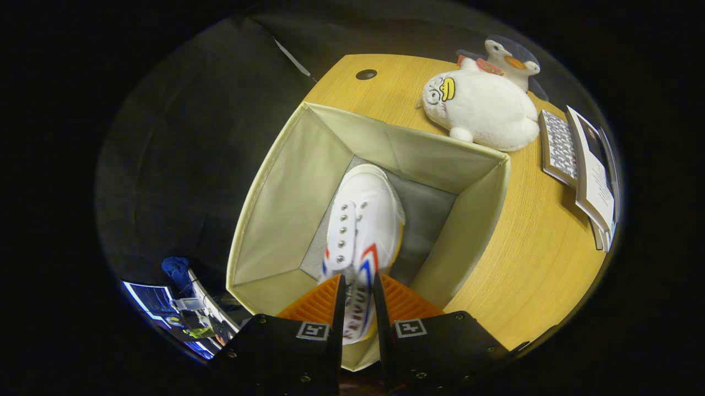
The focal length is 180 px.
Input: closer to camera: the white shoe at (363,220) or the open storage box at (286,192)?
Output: The white shoe
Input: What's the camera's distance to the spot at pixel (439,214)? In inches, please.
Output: 9.5 in
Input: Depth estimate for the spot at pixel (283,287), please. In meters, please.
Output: 0.224 m
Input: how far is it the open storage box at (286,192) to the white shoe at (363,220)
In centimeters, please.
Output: 9.6 cm
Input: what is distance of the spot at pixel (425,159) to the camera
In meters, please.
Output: 0.150 m
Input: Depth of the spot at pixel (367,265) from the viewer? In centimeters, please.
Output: 14.5 cm
